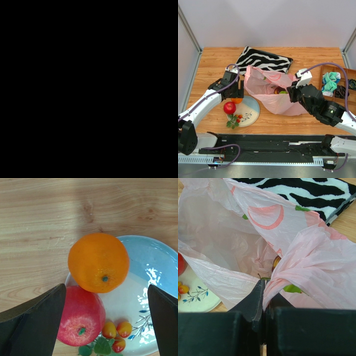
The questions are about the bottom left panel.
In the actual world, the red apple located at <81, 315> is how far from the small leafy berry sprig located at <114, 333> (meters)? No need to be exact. roughly 0.09m
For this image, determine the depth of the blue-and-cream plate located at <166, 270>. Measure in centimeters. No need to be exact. Depth: 24cm.
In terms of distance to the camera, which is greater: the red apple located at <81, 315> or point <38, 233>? Point <38, 233> is more distant.
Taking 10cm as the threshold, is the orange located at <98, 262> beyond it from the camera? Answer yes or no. yes
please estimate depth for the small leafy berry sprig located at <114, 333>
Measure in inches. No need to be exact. Around 10in.
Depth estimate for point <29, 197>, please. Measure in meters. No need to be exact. Estimated at 0.24m.
